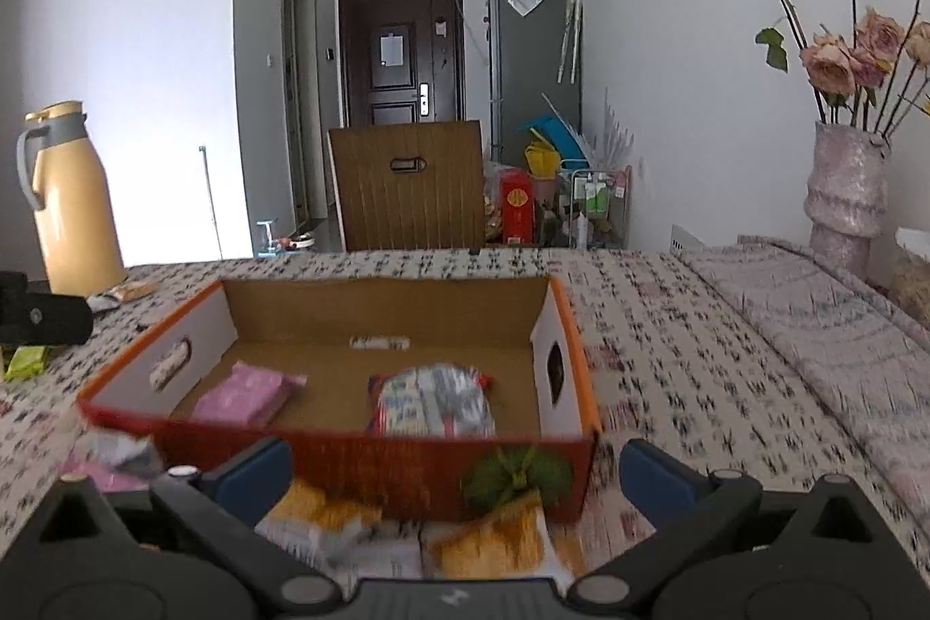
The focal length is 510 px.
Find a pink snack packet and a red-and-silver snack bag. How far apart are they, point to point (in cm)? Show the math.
Pink snack packet: pixel (249, 393), depth ≈ 36.2 cm
Red-and-silver snack bag: pixel (433, 398), depth ≈ 33.7 cm
Offset in the image plane ≈ 14.3 cm
Depth offset = 36.2 − 33.7 = 2.5 cm
Straight-line distance = √(offset in the image plane² + depth offset²) = √(14.3² + 2.5²) = 14.5 cm
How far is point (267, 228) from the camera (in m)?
2.91
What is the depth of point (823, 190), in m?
0.55
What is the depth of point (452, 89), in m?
4.40
